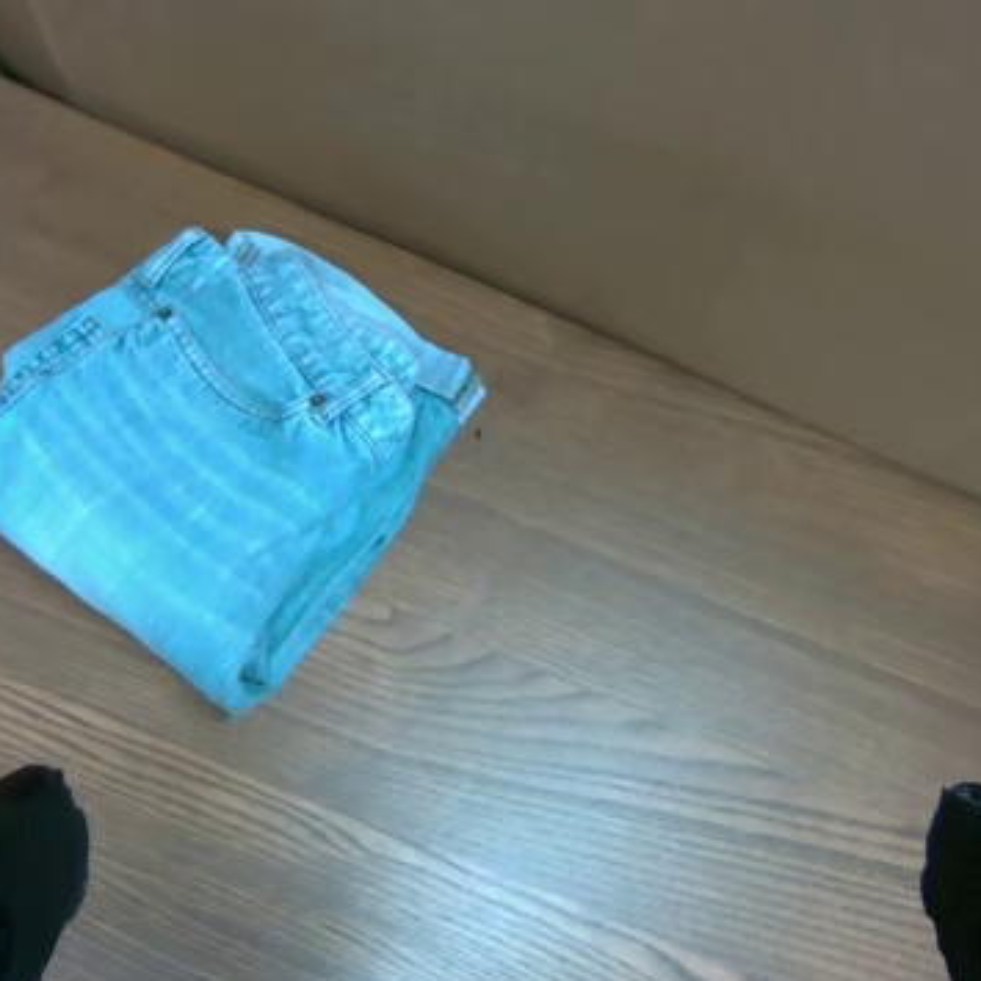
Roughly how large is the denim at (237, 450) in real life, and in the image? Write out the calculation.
Real span ≈ 24.5 cm
Endpoints: (63, 315), (377, 560)
Span in the image = √((377 - 63)² + (560 - 315)²) = 398 px
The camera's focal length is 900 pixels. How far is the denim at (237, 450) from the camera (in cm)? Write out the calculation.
Depth = focal length × real span / span in the image = 900 × 24.5 / 398 = 55.4 cm
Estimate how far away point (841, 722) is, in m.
0.59
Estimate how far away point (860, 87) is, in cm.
40.8
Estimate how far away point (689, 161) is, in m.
0.49
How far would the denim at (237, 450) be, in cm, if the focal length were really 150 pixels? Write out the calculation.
Depth = focal length × real span / span in the image = 150 × 24.5 / 398 = 9.2 cm
